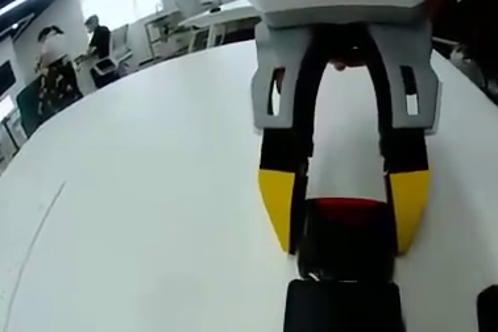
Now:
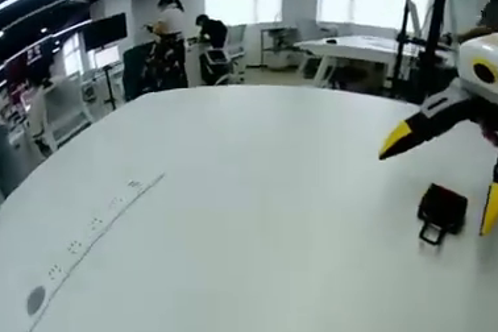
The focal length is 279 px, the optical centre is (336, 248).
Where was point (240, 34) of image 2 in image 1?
[123, 36]
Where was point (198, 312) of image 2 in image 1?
[115, 308]
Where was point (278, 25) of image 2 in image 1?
[161, 14]
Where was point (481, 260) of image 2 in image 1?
hidden
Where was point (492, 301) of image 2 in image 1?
[436, 187]
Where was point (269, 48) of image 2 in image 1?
[157, 39]
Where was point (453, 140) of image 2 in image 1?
hidden
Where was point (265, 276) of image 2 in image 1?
[171, 240]
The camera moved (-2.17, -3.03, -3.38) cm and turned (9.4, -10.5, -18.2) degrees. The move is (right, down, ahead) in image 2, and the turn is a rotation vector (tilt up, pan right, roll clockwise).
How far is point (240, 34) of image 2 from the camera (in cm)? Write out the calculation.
Match in image 1: (123, 36)
Lens distortion: too large to triangulate
Estimated depth ≈ 312.2 cm
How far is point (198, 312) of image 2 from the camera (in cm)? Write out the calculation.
Match in image 1: (115, 308)
Lens distortion: too large to triangulate
Estimated depth ≈ 19.7 cm
